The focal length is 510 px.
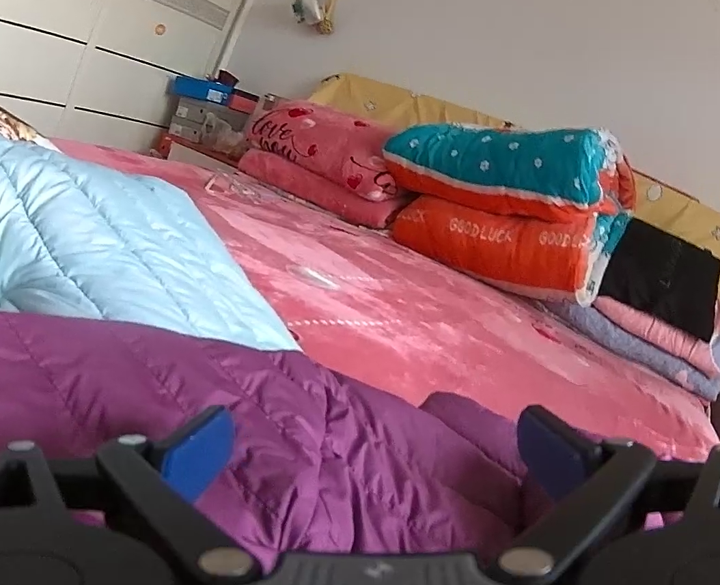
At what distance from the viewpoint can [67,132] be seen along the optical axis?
1929 mm

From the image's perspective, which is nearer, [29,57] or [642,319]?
[642,319]

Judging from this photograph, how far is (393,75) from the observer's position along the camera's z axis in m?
1.981

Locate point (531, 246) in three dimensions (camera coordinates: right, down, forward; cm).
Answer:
(41.5, -11.1, 118.8)

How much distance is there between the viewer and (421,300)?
87.4 centimetres

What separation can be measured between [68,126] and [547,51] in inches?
79.54

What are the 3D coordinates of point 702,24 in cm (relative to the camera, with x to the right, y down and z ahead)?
(123.6, -97.6, 134.7)

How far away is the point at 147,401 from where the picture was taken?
0.170m

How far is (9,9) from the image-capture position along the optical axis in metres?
1.429

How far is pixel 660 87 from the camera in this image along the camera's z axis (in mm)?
1466

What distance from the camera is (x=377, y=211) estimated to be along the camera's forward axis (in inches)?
56.86

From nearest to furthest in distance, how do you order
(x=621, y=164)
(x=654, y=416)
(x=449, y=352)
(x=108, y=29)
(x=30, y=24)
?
(x=449, y=352) < (x=654, y=416) < (x=621, y=164) < (x=30, y=24) < (x=108, y=29)

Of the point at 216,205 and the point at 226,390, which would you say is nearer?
the point at 226,390

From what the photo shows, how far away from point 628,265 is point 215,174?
1206mm

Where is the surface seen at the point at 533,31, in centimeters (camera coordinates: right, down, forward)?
(65.7, -99.9, 168.0)

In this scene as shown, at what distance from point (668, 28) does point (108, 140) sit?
242.4cm

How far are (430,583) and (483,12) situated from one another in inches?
83.55

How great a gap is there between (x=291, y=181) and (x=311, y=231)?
0.511m

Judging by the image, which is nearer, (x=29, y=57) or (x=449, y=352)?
(x=449, y=352)

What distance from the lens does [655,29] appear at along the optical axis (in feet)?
4.740

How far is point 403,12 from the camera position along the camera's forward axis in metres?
1.944

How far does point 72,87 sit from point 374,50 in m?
1.339

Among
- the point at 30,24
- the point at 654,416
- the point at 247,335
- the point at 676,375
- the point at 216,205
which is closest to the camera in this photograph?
the point at 247,335
